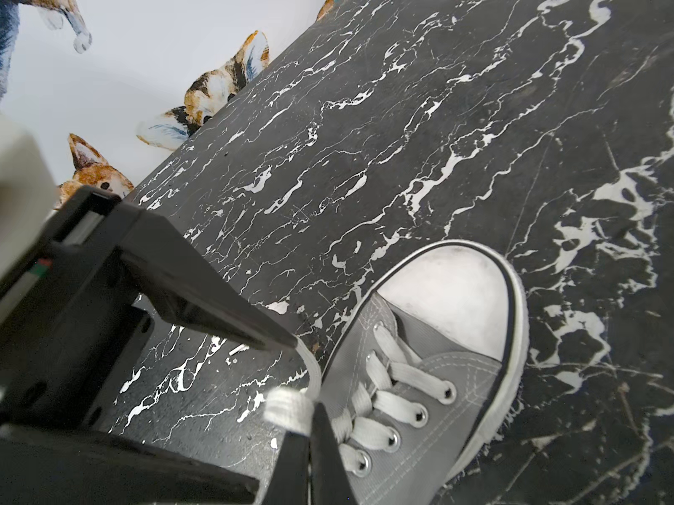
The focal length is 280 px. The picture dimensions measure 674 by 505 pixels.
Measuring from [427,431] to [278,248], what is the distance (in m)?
0.193

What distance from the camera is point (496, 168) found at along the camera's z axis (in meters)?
0.232

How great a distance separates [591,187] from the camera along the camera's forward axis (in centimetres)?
20.0

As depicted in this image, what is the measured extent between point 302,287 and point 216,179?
22.9 centimetres

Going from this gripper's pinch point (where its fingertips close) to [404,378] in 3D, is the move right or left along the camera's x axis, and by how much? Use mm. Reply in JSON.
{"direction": "right", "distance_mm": 36}

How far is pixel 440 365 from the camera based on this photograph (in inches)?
5.50

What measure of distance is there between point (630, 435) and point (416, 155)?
0.696 feet

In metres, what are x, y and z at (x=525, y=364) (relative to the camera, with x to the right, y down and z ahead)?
(0.103, 0.058, 0.167)

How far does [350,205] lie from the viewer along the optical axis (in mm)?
267

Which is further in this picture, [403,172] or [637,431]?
[403,172]

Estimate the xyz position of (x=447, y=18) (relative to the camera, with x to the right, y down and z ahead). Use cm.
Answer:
(12.7, -25.5, 34.7)

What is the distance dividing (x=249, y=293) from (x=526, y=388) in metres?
0.214

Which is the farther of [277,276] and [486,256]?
[277,276]

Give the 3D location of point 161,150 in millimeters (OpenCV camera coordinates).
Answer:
(-350, -190, 532)

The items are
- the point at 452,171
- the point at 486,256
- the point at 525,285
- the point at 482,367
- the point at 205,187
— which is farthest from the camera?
the point at 205,187

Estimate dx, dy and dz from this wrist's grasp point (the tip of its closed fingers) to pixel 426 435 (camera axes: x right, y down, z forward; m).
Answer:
(0.043, 0.024, 0.035)

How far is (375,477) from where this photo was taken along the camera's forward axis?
0.404ft

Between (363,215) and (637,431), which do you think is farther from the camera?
(363,215)

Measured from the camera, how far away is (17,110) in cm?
38.9

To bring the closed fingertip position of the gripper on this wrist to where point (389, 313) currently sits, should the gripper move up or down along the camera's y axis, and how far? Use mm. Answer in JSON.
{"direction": "up", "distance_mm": 20}

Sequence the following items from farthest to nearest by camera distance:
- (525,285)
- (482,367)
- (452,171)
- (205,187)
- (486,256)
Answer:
(205,187) > (452,171) > (525,285) > (486,256) > (482,367)

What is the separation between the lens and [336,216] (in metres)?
0.267

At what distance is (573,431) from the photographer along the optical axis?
14.8cm

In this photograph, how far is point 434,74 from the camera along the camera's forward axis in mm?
310

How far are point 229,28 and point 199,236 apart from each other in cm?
39.0

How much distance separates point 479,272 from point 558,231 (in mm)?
79

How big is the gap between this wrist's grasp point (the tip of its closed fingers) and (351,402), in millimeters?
53
